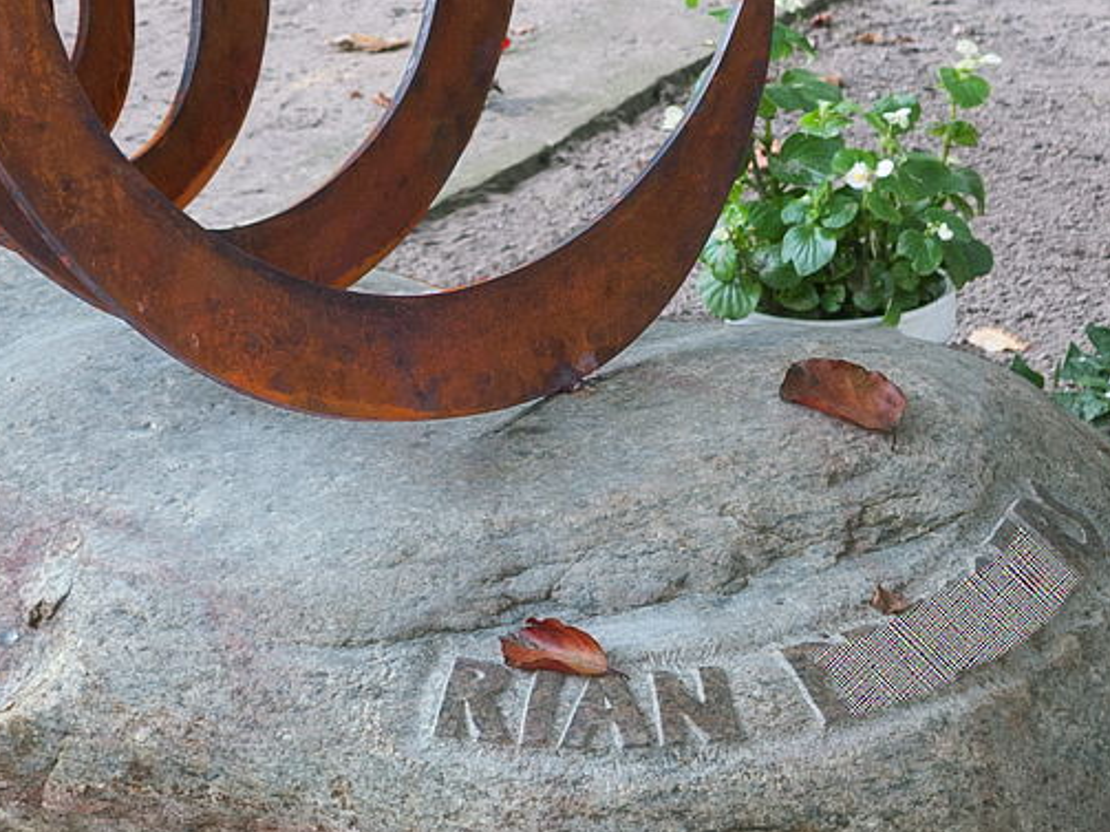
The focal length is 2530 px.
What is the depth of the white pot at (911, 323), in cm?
414.5
